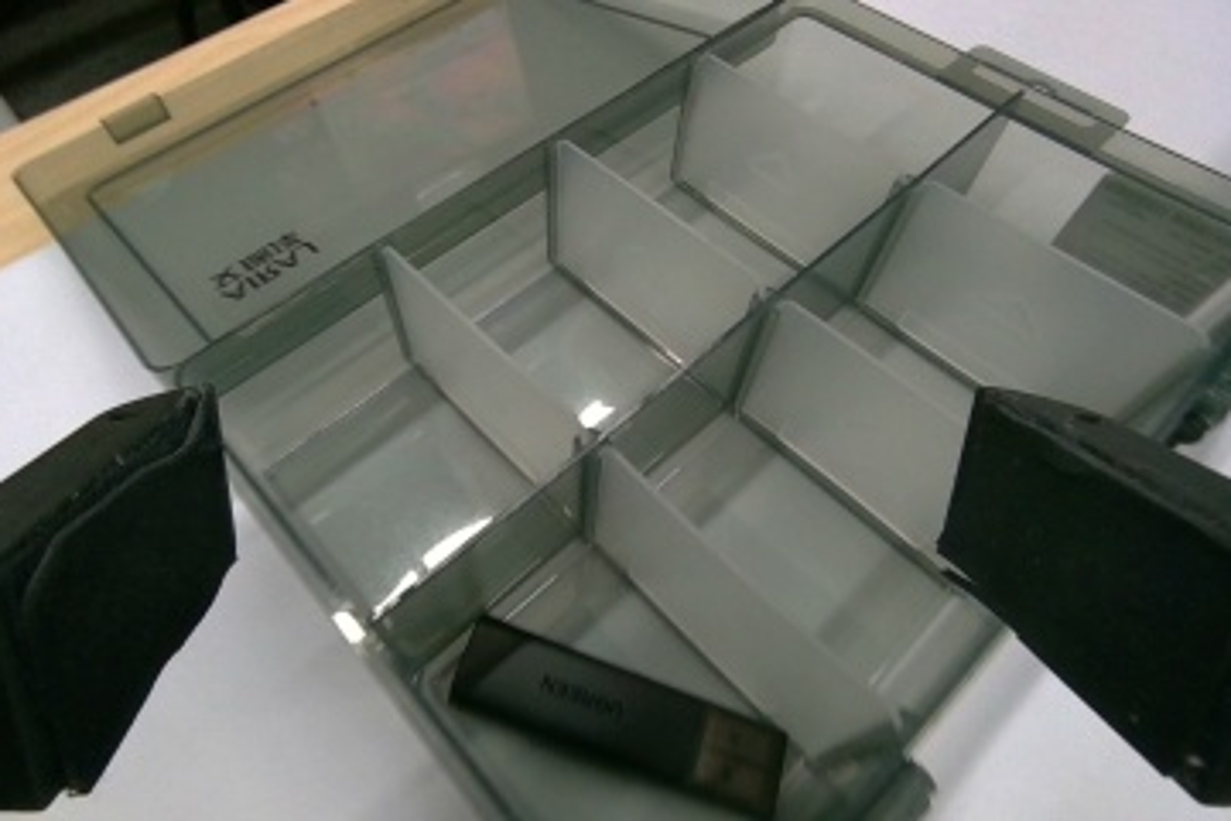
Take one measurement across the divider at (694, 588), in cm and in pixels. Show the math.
Actual size ≈ 5.8 cm
Edges: (597, 499), (857, 736)
Size in pixels = √((857 − 597)² + (736 − 499)²) = 352 px
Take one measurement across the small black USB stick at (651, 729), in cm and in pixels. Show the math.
Actual size ≈ 6.1 cm
Edges: (459, 655), (781, 779)
Size in pixels = √((781 − 459)² + (779 − 655)²) = 345 px
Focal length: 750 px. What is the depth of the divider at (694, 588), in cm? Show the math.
Depth = focal length × actual size ÷ size in pixels = 750 × 5.8 ÷ 352 = 12.4 cm
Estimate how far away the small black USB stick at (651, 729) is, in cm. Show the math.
Depth = focal length × actual size ÷ size in pixels = 750 × 6.1 ÷ 345 = 13.3 cm
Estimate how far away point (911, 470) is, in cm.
14.3
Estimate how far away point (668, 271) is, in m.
0.166
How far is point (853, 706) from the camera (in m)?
0.111
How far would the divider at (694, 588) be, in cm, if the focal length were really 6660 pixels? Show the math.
Depth = focal length × actual size ÷ size in pixels = 6660 × 5.8 ÷ 352 = 109.7 cm
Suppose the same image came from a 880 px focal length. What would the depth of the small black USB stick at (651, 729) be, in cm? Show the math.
Depth = focal length × actual size ÷ size in pixels = 880 × 6.1 ÷ 345 = 15.6 cm
